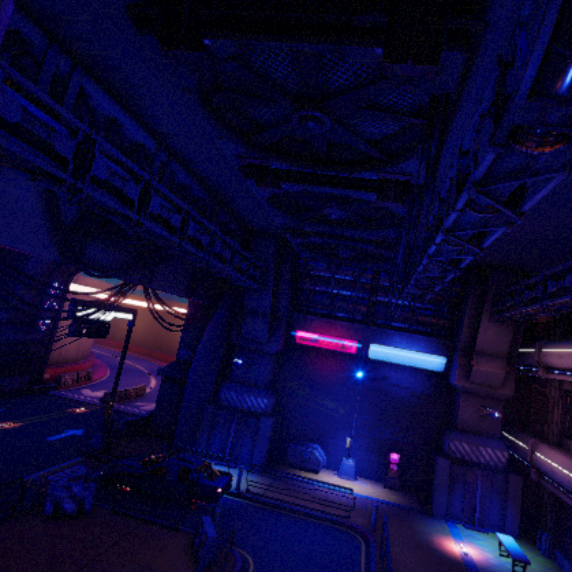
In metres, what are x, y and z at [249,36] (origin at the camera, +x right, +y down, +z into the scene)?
(-0.54, -3.69, 6.12)

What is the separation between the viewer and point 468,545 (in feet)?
65.5

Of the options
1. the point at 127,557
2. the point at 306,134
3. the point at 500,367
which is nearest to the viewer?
the point at 306,134

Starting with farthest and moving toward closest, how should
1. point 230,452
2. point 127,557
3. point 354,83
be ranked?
point 230,452 > point 127,557 > point 354,83

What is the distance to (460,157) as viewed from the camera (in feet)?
25.0

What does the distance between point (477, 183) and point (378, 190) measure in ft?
19.3

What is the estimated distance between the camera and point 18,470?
64.2 ft

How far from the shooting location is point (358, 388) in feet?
89.0

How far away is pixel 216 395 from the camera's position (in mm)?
27912

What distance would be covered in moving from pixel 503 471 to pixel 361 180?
18.7 m

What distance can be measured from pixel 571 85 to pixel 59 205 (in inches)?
541

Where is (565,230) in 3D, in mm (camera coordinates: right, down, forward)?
(9776, -2000, 14886)

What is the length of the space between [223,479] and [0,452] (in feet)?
35.3

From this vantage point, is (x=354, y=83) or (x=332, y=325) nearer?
(x=354, y=83)

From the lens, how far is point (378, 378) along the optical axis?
27619 mm

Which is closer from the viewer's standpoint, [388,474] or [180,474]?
[180,474]

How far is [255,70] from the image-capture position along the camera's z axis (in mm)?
7822

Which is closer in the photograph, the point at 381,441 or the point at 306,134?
the point at 306,134

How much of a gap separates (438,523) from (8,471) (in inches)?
764

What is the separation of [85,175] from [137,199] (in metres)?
1.97

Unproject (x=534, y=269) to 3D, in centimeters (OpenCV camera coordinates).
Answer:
(1222, -88, 2117)

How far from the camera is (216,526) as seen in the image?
16.1 metres

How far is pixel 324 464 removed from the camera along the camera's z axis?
2641cm
